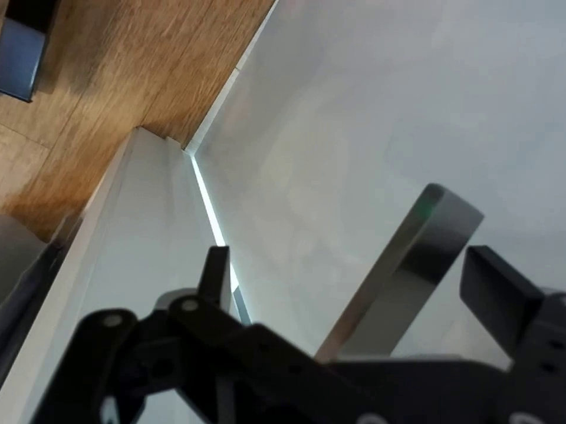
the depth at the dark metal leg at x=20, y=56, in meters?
0.817 meters
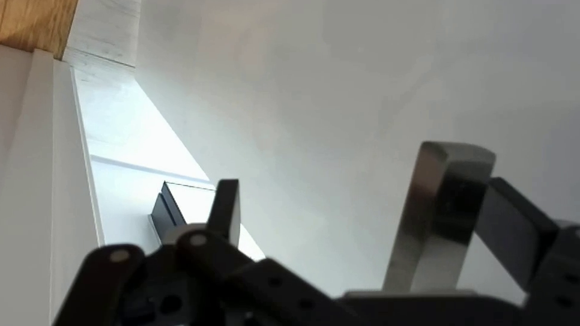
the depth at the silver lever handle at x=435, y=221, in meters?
0.146 meters
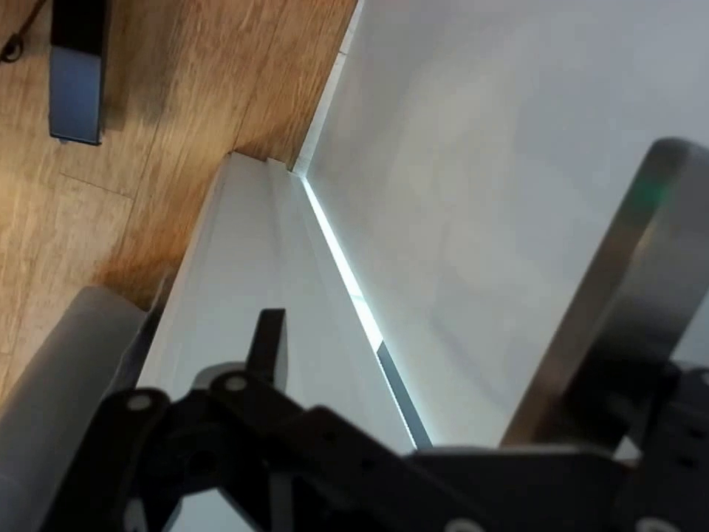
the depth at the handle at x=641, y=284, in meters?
0.120 meters
